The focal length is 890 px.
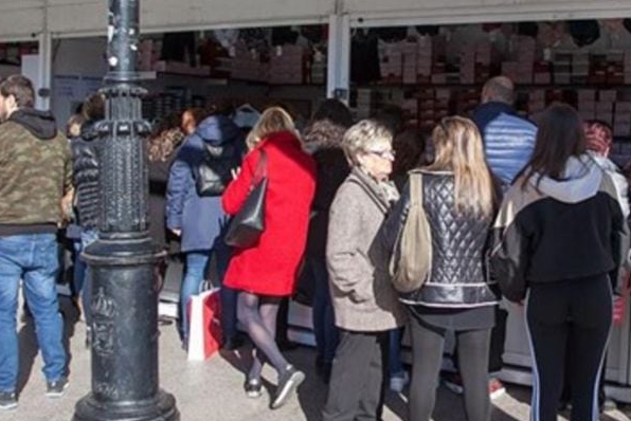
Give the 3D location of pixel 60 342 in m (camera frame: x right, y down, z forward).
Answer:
(-1.44, 0.74, 5.26)

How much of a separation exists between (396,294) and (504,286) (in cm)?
65

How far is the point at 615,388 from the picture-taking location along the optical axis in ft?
16.4

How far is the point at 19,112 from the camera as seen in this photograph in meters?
4.95

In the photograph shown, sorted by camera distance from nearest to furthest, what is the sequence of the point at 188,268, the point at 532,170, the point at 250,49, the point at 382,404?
the point at 532,170 < the point at 382,404 < the point at 188,268 < the point at 250,49

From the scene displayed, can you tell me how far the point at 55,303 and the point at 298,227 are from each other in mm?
1422

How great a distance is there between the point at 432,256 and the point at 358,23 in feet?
12.8

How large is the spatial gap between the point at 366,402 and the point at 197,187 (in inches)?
86.1

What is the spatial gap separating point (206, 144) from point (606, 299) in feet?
10.4

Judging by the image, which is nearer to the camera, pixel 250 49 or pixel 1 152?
pixel 1 152

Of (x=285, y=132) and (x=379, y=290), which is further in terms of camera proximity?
(x=285, y=132)

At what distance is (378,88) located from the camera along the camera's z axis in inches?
361

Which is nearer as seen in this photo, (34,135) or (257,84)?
(34,135)

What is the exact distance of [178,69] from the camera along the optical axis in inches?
407

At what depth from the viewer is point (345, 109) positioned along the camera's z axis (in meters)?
5.42

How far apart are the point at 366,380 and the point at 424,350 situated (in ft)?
1.84

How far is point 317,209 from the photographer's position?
203 inches

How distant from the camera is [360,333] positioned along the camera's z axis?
4248 millimetres

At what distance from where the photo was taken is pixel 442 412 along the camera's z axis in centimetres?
493

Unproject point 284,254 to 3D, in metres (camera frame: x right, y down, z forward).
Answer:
(-0.17, 0.24, 4.99)

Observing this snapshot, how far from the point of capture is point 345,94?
23.9 ft

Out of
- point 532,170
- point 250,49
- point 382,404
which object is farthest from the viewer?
point 250,49

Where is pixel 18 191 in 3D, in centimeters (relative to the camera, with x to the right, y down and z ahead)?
(-156, -10, 487)
